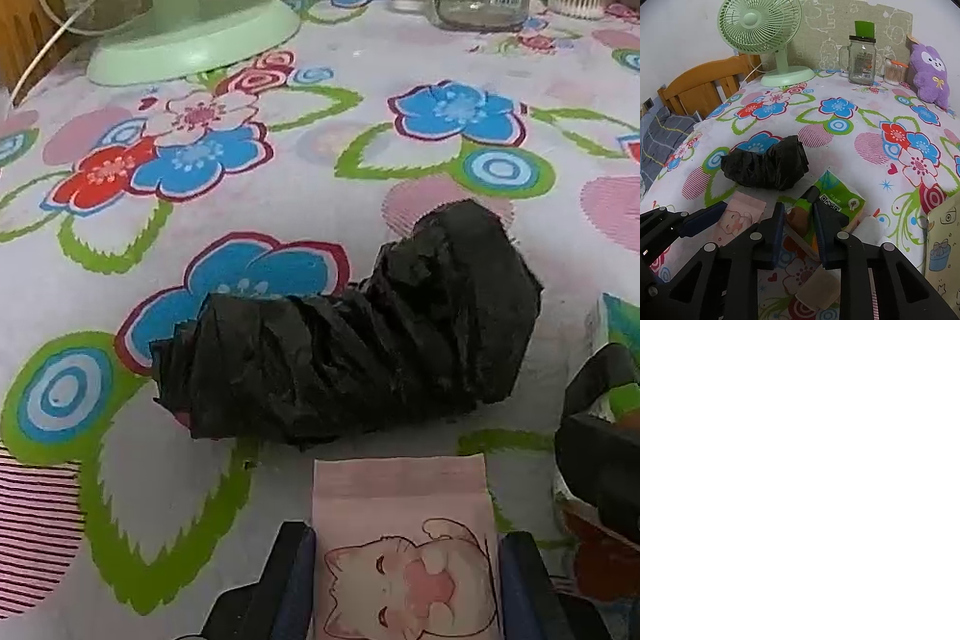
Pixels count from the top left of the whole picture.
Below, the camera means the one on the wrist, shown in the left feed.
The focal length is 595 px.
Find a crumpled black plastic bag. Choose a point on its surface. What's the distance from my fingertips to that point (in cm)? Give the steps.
Where the fingertips would meet: at (400, 543), depth ~ 13.1 cm
Crumpled black plastic bag: at (349, 344), depth ~ 15.3 cm
Ahead = object depth - fingertip depth = 15.3 - 13.1 = 2.2 cm
Right of the fingertips ~ -1.3 cm
Down from the fingertips ~ -4.6 cm
Straight-line distance = sqrt(ahead**2 + right**2 + down**2) = sqrt(2.2**2 + (-1.3)**2 + (-4.6)**2) = 5.3 cm
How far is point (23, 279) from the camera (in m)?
0.21
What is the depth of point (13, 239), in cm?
23.5
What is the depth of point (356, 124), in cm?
28.7
